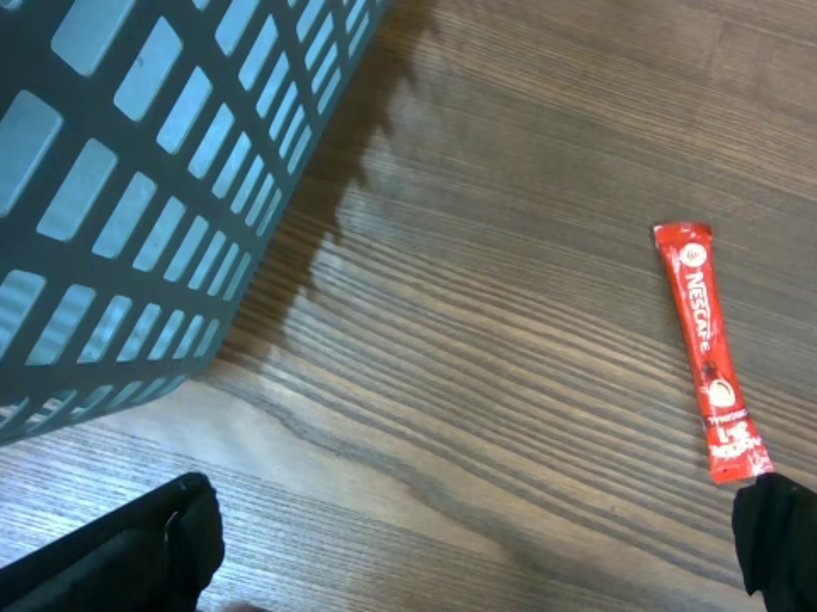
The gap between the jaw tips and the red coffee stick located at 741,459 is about 10.6 in.
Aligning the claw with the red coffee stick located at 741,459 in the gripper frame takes 5.7 in to the right and 5.7 in down.
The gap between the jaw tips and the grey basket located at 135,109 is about 5.5 in.
